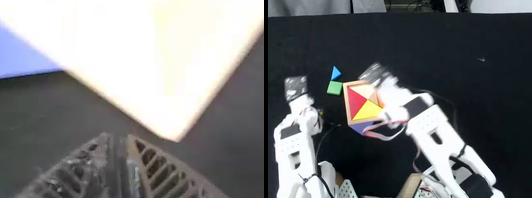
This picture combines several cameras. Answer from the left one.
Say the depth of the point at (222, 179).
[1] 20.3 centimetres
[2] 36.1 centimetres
1

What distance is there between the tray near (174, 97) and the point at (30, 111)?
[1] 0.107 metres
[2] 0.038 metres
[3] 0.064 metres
3

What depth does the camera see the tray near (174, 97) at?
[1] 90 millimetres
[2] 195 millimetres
2

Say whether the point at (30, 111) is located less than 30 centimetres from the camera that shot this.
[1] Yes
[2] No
1

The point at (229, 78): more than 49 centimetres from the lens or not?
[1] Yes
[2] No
2

